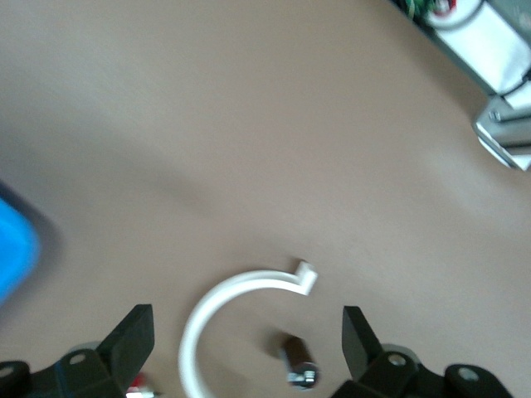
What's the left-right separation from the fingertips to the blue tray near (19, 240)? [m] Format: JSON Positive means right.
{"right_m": -0.197}
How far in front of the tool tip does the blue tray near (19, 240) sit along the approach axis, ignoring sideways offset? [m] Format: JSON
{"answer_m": 0.103}
